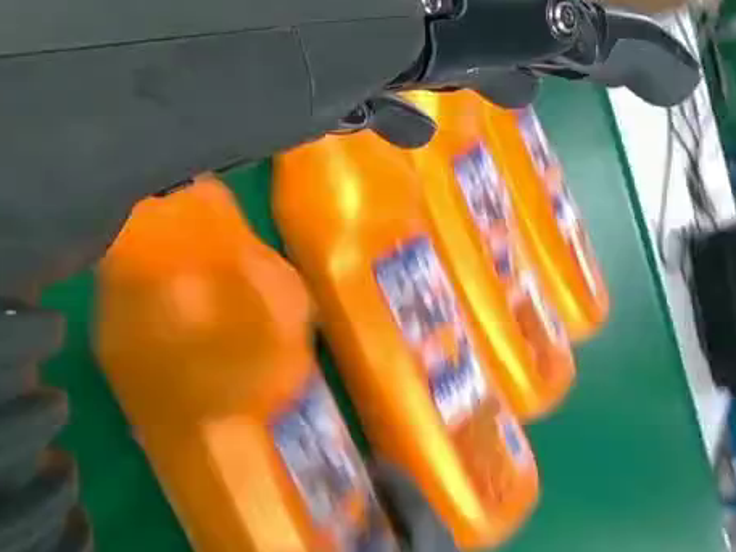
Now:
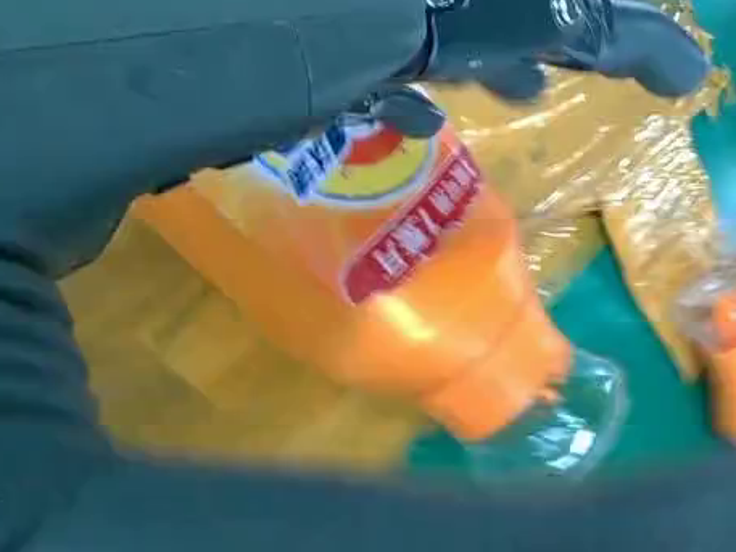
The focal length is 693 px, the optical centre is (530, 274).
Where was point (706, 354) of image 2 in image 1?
hidden
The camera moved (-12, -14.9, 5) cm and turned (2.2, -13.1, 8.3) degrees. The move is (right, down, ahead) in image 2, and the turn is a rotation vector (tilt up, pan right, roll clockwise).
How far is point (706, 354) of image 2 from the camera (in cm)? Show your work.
In image 1: hidden, so can't triangulate
Depth ~ 35.9 cm
